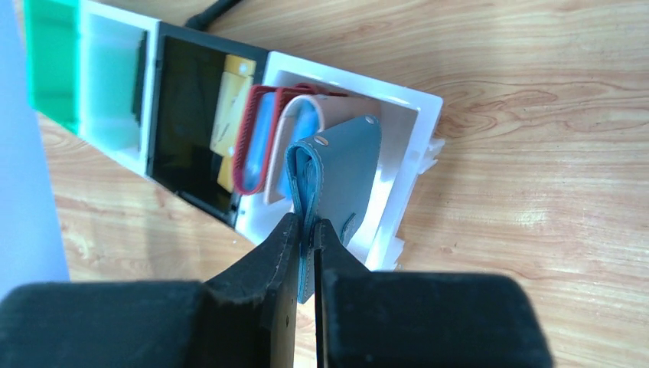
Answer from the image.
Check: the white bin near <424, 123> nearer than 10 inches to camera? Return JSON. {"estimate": true}
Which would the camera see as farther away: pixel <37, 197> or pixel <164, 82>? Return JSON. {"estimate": "pixel <37, 197>"}
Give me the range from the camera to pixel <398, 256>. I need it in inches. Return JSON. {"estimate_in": 11.0}
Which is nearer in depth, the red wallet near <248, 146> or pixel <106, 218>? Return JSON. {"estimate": "red wallet near <248, 146>"}
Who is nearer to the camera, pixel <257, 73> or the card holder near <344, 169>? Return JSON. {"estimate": "card holder near <344, 169>"}
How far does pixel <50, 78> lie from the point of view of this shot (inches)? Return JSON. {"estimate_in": 16.3}
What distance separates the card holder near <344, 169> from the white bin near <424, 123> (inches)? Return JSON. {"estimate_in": 2.4}
